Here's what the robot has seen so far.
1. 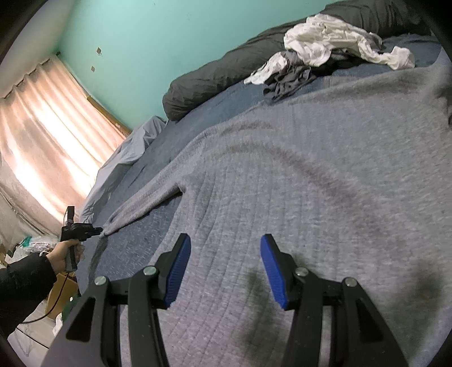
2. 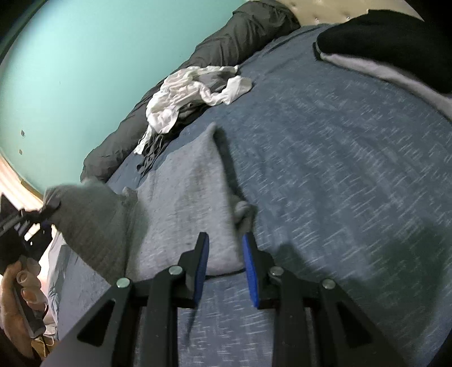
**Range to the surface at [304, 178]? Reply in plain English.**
The distance between the lens and the surface at [304, 178] is 16.8 cm.

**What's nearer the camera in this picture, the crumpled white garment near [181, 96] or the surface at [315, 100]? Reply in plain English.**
Comparing the crumpled white garment near [181, 96] with the surface at [315, 100], the nearer to the camera is the surface at [315, 100].

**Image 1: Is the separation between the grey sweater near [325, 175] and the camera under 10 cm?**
No.

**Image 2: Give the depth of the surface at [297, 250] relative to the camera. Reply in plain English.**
In camera coordinates, the surface at [297, 250] has a depth of 13.3 cm.

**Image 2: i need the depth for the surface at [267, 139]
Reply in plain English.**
From the look of it, the surface at [267, 139] is 24.7 cm from the camera.

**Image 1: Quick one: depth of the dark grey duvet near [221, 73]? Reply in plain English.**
Relative to the camera, the dark grey duvet near [221, 73] sits at a depth of 76.0 cm.

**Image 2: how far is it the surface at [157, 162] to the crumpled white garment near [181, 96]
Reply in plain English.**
The actual distance between the surface at [157, 162] and the crumpled white garment near [181, 96] is close to 23.8 cm.

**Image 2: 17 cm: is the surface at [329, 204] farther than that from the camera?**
No.

